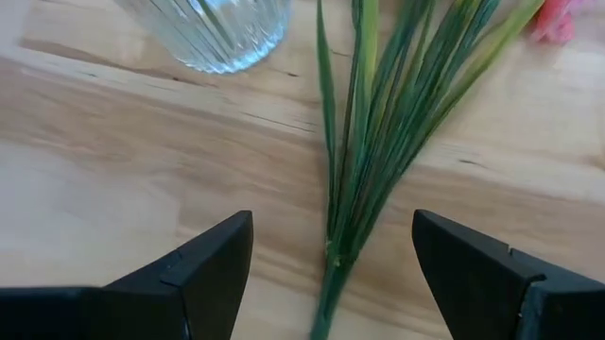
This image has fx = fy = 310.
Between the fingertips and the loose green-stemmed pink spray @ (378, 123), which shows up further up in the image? the loose green-stemmed pink spray @ (378, 123)
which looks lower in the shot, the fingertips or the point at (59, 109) the fingertips
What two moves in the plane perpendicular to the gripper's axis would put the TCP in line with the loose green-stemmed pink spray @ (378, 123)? right: 0.017 m, then up: 0.031 m
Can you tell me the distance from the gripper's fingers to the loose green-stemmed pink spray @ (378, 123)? roughly 0.043 m
